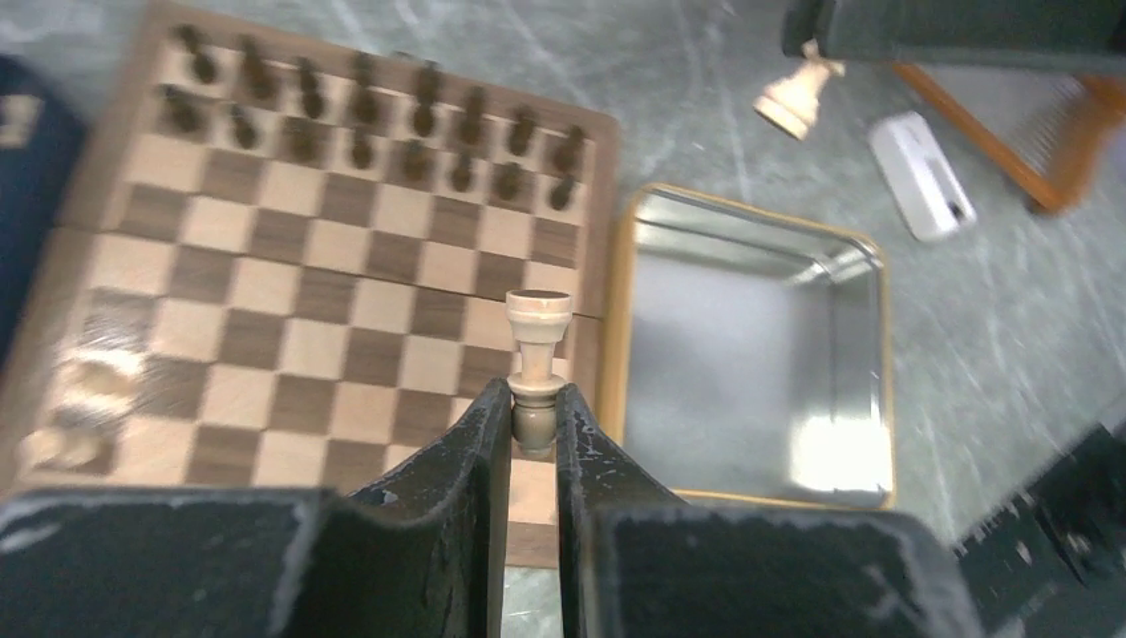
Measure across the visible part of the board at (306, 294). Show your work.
Physical span ≈ 28.8 cm
Endpoints: (54, 234), (597, 364)
Span in pixels = √((597 - 54)² + (364 - 234)²) = 558 px
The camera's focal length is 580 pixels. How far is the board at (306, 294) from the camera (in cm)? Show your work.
Distance from the camera = focal length × physical span / span in pixels = 580 × 28.8 / 558 = 29.9 cm
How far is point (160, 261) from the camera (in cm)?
29.1
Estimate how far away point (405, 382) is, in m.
0.311
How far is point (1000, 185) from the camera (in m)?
0.515
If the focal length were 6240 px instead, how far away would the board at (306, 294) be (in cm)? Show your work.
Distance from the camera = focal length × physical span / span in pixels = 6240 × 28.8 / 558 = 322.1 cm
